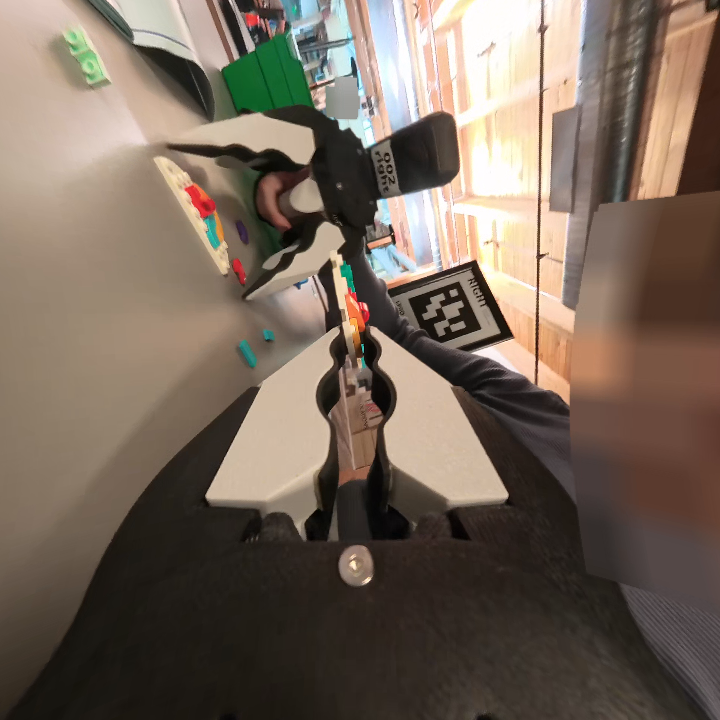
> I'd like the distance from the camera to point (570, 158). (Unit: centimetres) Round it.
I'd estimate 221 centimetres.
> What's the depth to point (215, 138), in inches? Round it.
That's 7 inches.
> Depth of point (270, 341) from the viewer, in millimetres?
Looks like 245 millimetres.
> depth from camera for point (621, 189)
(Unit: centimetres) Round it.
Roughly 203 centimetres.
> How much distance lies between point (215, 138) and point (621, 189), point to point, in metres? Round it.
2.81 metres or so.
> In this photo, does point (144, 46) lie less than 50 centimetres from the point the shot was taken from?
Yes
